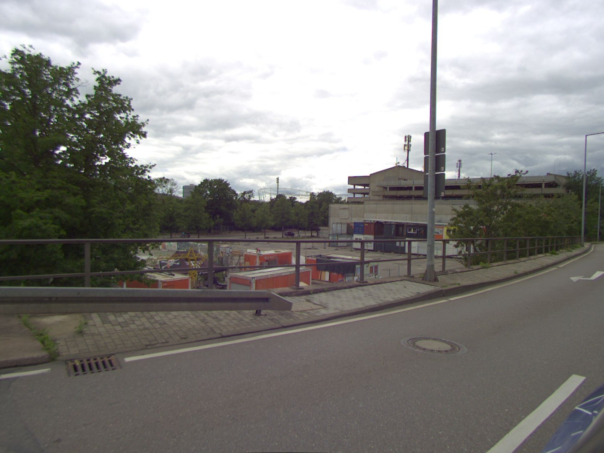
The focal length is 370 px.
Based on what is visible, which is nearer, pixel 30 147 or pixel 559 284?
pixel 559 284

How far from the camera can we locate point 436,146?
9.79m

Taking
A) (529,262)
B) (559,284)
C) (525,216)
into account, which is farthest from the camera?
(525,216)

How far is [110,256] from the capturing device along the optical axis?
14.7 metres

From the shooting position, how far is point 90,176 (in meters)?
16.4

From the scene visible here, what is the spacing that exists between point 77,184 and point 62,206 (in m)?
2.91

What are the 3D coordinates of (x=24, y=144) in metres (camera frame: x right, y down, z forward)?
(-11.14, -3.16, 14.54)

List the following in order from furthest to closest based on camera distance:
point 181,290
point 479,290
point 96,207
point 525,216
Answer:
point 525,216 → point 181,290 → point 96,207 → point 479,290

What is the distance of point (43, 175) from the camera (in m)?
15.5

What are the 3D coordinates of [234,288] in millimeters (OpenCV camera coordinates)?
(-4444, 3905, 24380)

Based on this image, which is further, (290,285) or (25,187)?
(290,285)

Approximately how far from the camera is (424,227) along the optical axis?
7324 centimetres

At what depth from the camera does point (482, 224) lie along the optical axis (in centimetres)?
2583

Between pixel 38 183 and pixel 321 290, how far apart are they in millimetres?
25287

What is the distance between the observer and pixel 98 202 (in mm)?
15015

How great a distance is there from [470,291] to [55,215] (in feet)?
44.8

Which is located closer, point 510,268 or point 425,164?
point 425,164

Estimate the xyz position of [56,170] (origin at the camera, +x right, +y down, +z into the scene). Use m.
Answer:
(-9.64, -2.12, 14.25)

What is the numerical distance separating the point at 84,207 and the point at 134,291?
11.4m

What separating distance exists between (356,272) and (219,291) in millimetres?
12684

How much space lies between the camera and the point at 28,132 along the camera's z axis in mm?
15009

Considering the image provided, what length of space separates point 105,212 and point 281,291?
13.6 metres

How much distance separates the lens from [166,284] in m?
24.3
